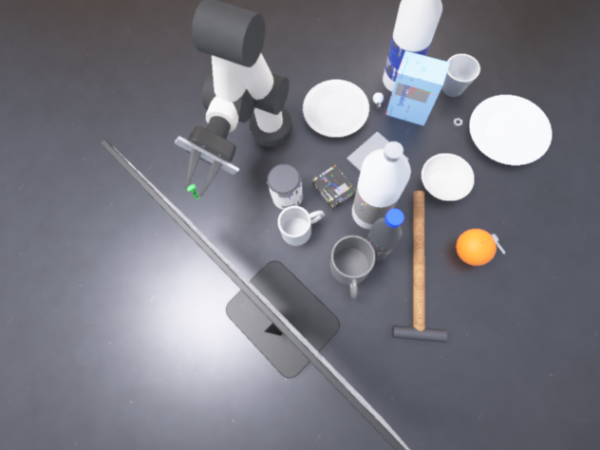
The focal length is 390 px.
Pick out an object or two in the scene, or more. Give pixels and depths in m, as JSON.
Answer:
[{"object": "plate", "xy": [510, 129], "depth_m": 0.980}, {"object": "bottle", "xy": [380, 184], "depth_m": 0.695}, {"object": "bowl", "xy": [447, 177], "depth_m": 0.951}, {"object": "box", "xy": [417, 87], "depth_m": 0.880}]

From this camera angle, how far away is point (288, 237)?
0.868 meters

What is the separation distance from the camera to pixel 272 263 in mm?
903

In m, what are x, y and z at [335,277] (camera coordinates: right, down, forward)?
(0.081, 0.119, 0.887)

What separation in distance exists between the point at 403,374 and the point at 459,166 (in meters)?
0.498

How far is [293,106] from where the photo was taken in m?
1.035

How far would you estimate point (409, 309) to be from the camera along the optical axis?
0.868 m

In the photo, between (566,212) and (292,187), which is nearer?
(292,187)

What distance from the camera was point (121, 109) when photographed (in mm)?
1059

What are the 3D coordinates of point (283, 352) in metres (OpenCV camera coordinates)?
(-0.036, 0.275, 0.845)

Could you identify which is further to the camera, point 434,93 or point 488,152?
point 488,152

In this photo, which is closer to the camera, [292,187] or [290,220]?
[292,187]

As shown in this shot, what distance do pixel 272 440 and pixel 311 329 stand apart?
0.764 feet

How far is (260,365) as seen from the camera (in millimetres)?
849

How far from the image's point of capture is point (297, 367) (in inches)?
32.84

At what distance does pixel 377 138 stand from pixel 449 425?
26.17 inches

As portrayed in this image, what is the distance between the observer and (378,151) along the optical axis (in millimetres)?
700

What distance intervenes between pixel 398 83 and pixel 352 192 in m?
0.266
